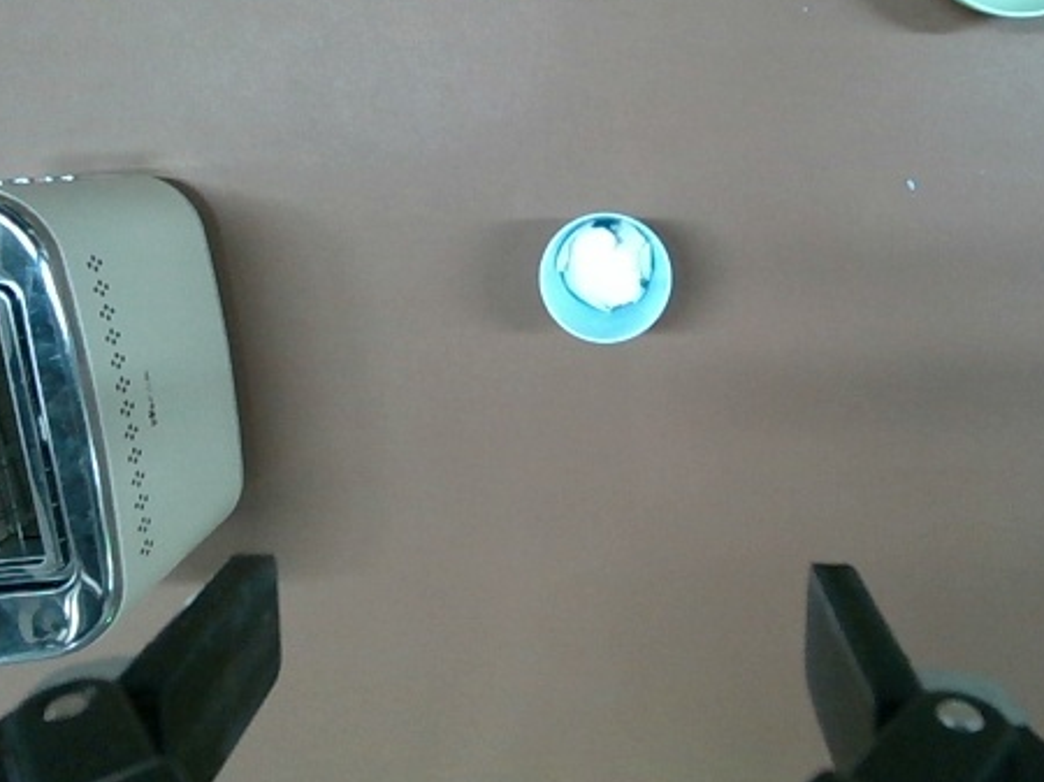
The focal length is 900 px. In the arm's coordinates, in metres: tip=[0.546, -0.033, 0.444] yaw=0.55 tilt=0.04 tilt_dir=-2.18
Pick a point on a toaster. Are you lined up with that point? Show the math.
Toaster: at (49, 307)
Going straight down, the gripper lands at: (607, 302)
Offset right in the image: about -0.276 m
Offset up in the image: about 0.021 m
Image right, in the arm's axes = (cos(yaw), sin(yaw)) = (cos(0.55), sin(0.55)) = (0.853, 0.523)
Image up, in the arm's axes = (-sin(yaw), cos(yaw)) = (-0.523, 0.853)
Move = offset right * image right + offset up * image up = -0.276 * (0.853, 0.523) + 0.021 * (-0.523, 0.853) = (-0.246, -0.126) m
New position = tip + move = (0.546, -0.033) + (-0.246, -0.126) = (0.300, -0.159) m
Distance to move = sqrt((-0.246)^2 + (-0.126)^2) = 0.276 m
Lined up (within 0.02 m)? 0.276 >= 0.02, so no
